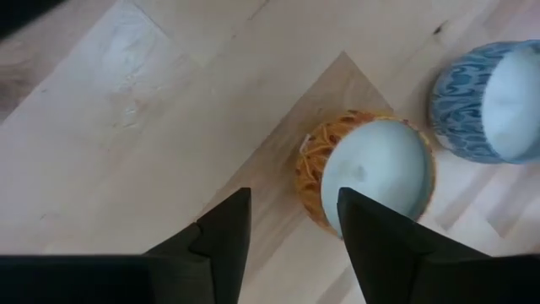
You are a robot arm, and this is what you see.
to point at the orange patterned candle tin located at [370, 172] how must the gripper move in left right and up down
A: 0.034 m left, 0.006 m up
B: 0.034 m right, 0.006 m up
B: 0.034 m right, 0.006 m up
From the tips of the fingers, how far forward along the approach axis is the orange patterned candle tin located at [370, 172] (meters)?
0.016 m
